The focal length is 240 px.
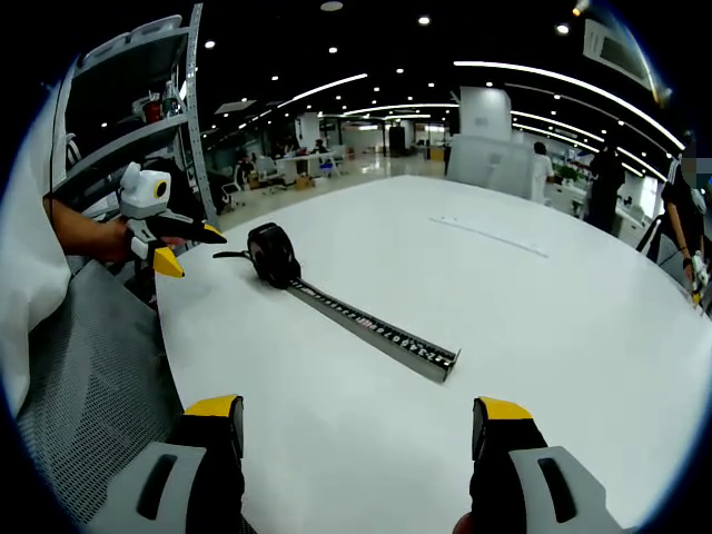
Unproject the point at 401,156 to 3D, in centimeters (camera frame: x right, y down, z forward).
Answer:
(104.0, -308.9, 515.2)

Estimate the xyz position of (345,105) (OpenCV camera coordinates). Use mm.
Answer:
(-345, -4596, 4870)

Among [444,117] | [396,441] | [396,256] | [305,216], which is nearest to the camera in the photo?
[396,441]

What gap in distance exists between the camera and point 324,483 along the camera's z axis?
0.397 feet

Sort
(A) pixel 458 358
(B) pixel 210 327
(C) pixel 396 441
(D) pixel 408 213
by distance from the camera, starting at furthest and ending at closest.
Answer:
(D) pixel 408 213 > (B) pixel 210 327 > (A) pixel 458 358 > (C) pixel 396 441

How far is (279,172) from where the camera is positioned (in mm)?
4535

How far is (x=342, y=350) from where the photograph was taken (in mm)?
225

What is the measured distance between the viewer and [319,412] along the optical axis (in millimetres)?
171

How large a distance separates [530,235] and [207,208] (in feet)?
4.085

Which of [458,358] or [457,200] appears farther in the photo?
[457,200]

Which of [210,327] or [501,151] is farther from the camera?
[501,151]

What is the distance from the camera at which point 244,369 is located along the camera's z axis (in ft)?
0.680

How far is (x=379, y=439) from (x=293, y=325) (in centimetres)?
15.8

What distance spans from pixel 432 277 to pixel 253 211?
12.085 feet

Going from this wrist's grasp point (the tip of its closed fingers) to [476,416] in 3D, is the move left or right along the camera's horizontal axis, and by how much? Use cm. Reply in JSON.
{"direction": "right", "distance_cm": 5.4}

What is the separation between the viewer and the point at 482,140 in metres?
0.891

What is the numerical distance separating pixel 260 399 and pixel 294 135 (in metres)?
6.310

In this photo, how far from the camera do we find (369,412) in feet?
0.555

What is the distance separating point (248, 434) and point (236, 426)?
97 millimetres

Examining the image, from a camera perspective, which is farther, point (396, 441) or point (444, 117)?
point (444, 117)

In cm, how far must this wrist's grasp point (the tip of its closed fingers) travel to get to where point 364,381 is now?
7.3

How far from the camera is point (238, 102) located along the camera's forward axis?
12.385ft

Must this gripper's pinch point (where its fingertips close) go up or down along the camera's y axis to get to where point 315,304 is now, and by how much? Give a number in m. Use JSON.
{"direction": "up", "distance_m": 0.034}

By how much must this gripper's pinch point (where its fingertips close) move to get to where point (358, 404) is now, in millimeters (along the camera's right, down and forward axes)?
(-4, 39, 50)

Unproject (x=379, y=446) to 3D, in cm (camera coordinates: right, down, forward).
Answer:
(1.6, 12.2, 14.4)

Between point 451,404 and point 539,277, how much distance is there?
265 mm

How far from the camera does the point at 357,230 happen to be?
0.460 meters
